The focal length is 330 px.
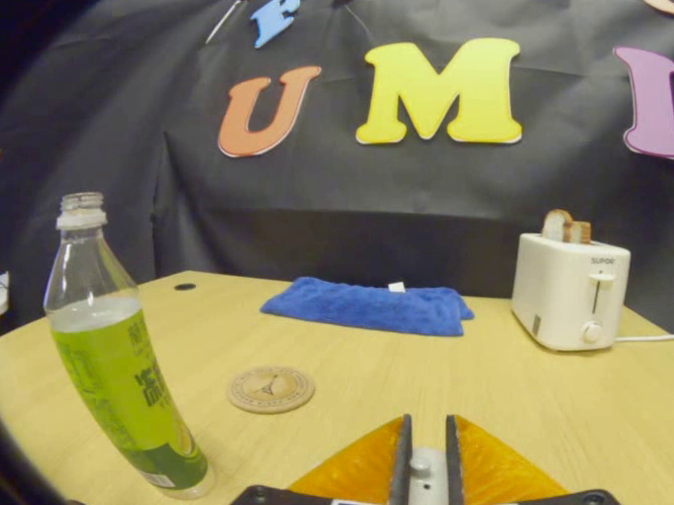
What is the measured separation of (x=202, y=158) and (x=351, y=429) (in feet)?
3.758

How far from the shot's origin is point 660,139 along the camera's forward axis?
1.320 ft

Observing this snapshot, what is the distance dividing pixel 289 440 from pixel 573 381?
0.309 m

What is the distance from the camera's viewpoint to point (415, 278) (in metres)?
0.732

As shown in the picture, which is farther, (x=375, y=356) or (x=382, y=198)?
(x=382, y=198)

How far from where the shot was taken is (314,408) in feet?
0.870

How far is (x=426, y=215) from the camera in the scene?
27.57 inches

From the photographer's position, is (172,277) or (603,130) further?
(172,277)

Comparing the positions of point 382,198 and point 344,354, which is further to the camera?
point 382,198

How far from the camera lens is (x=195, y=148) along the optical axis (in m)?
1.121

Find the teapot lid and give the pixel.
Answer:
[425,471]

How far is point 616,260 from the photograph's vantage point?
12.65 inches

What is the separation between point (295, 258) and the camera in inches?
35.20

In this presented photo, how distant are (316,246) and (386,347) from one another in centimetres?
48.8

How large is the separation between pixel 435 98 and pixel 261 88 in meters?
0.590

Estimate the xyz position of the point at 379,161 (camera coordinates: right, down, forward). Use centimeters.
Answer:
(8.8, -24.4, 75.1)

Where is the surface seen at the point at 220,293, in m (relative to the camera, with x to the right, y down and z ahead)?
(-0.265, 0.091, 0.709)

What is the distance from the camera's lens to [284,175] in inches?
35.08
